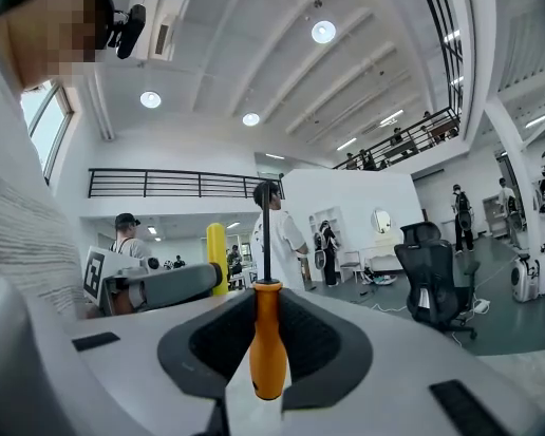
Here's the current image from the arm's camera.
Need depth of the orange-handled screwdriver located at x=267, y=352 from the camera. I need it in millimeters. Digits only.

101

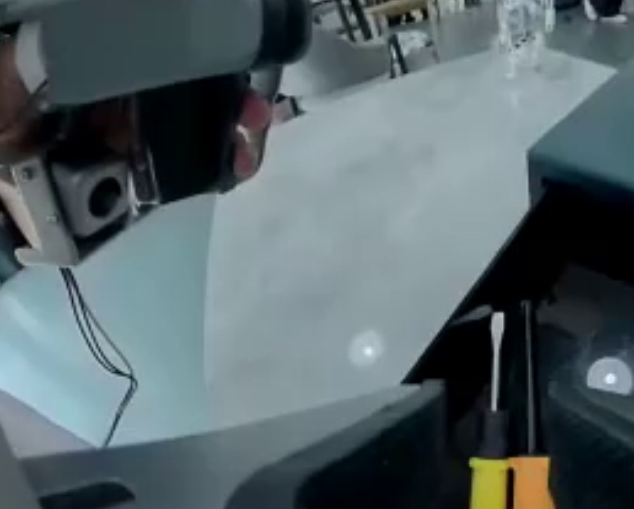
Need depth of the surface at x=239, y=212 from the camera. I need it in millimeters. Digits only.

521

